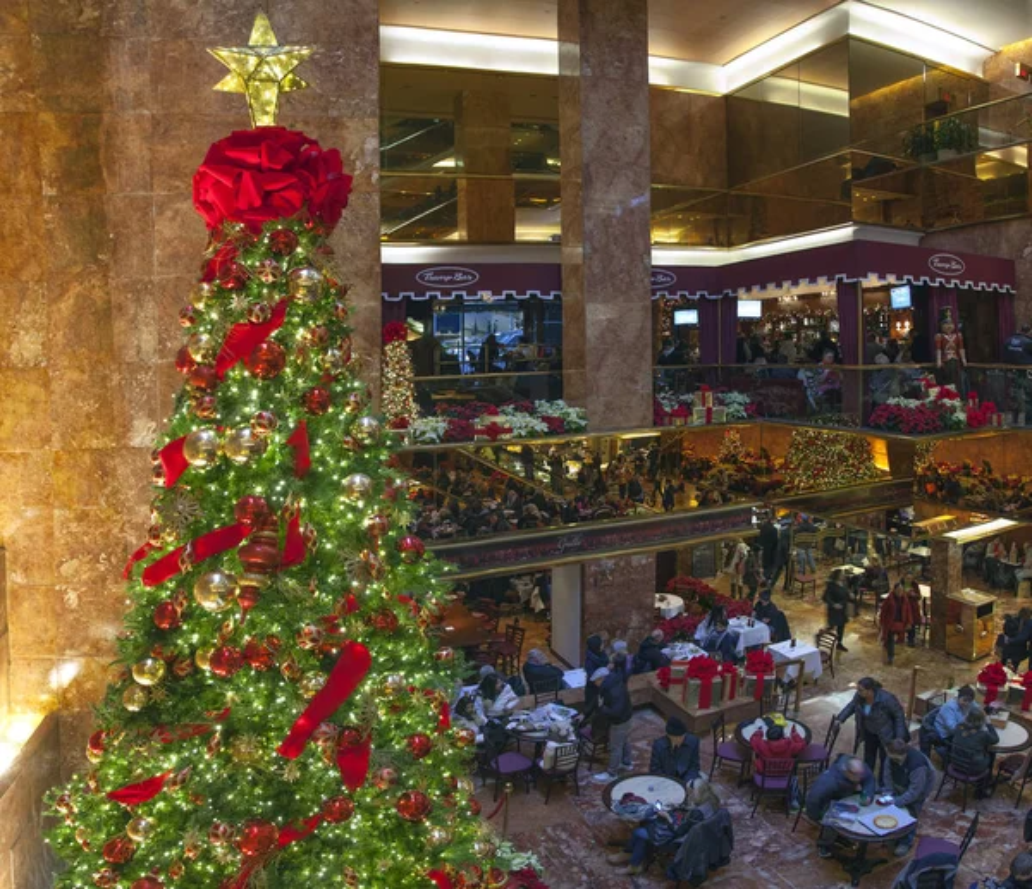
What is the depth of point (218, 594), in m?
3.95
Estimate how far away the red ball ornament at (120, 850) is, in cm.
422.1
